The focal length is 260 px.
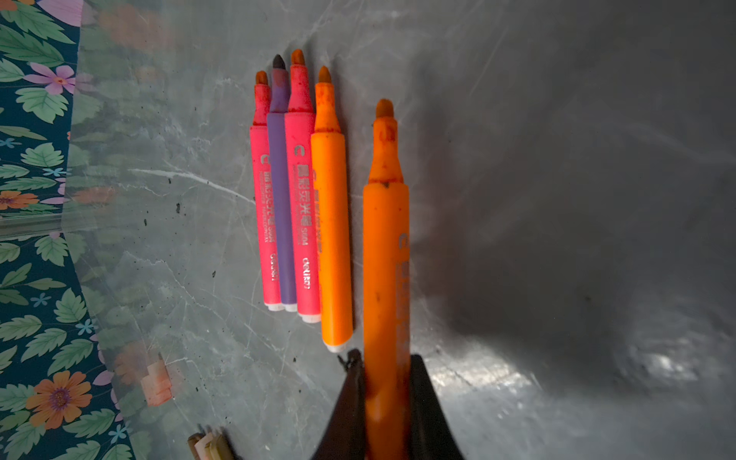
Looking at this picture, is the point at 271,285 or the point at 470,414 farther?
the point at 271,285

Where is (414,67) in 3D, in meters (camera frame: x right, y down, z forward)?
(0.014, -0.056, 0.100)

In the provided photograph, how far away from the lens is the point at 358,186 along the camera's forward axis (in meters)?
0.12

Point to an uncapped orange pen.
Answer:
(385, 239)

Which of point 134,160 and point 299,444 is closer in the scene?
point 299,444

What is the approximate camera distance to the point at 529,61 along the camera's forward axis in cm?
8.1

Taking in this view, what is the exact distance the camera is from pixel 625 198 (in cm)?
7.4

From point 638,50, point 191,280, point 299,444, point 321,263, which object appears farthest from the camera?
point 191,280

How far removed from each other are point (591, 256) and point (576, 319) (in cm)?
2.1

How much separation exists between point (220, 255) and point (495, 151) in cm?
21.4

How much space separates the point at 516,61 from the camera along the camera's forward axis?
0.271 feet

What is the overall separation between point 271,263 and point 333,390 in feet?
0.27

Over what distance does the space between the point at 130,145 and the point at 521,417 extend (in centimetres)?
40.7

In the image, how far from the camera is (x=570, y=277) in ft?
0.28

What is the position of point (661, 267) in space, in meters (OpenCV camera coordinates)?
(0.079, 0.011, 0.072)

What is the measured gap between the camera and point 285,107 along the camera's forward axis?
0.424 ft

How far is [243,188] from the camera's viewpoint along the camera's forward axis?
0.18 metres

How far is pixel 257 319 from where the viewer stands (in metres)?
0.20
